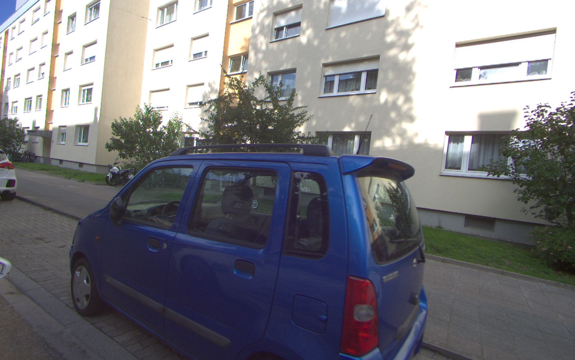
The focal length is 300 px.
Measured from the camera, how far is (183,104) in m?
18.1

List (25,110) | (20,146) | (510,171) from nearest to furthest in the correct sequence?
(510,171) < (20,146) < (25,110)

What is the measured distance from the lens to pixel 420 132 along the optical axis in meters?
10.1

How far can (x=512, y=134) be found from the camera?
7.59 m

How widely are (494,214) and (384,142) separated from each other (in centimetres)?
405

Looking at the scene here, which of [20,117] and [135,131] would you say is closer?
[135,131]

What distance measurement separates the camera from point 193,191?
2022 millimetres

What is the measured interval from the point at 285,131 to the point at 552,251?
6847mm

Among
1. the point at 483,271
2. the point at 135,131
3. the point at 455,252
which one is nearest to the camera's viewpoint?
the point at 483,271

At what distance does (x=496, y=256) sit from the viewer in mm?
6529

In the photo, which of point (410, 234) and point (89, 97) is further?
point (89, 97)

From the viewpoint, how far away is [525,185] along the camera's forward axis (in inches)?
275

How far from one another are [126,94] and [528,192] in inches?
881

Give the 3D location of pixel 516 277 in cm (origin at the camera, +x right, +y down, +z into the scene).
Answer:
(431, 161, 559)

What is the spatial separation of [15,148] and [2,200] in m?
24.4

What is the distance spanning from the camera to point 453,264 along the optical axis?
20.1 ft

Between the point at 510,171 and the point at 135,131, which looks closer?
the point at 510,171

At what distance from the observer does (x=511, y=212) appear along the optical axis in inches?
338

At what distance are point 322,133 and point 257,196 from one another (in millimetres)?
9431

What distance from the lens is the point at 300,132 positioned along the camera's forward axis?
1293 cm

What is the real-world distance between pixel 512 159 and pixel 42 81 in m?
34.2

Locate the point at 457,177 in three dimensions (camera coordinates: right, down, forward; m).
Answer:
(5.38, -0.33, 9.40)

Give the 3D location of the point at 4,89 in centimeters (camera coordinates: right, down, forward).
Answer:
(-3278, -1090, 3413)
